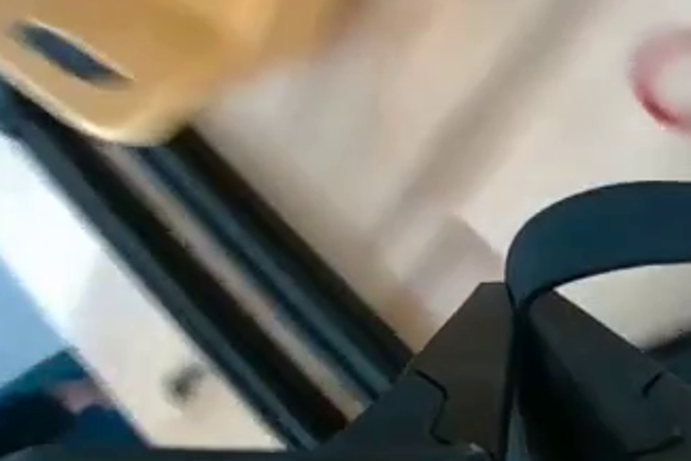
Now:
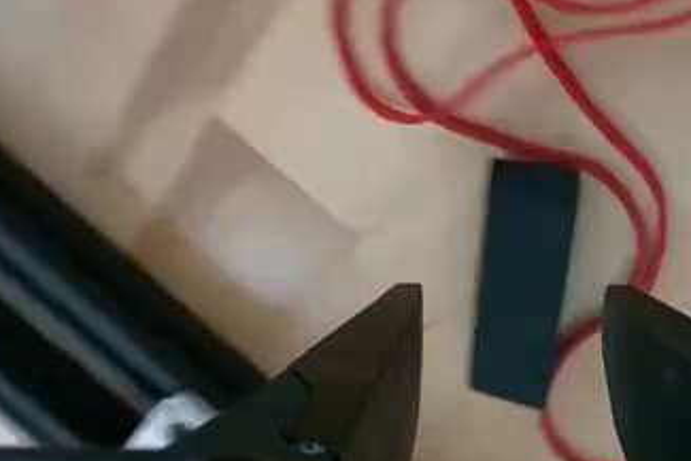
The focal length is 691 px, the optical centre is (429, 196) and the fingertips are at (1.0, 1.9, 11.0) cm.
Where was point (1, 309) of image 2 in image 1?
[287, 353]
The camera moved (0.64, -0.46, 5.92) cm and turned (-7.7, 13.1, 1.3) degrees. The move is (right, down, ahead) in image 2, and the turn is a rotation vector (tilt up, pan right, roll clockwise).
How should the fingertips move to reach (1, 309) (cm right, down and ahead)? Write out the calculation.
Match in image 1: (287, 353)
Lens distortion: small
Without the rotation = (287, 353) rotated by (7.7, -13.1, -1.3) degrees = (119, 271)
Parallax in x = 119 - 1 = 118 px
Pixels from centre = 119 - 429 = -310 px
Depth = (focal length * move right - pixels from centre * move ahead) / parallax = (691 * 0.64 - (-310) * 5.92) / 118 = (442.24 - (-1835.2)) / 118 = 2277.44 / 118 = 19.3 cm
Right of the camera ~ -12.1 cm
Down from the camera ~ 3.2 cm
Offset = (right, down, depth) - fingertips = (-12.1, 3.2, 19.3) - (1.0, 1.9, 11.0) = (-13.1, 1.3, 8.3) cm
Is that point where the fingertips would close? no
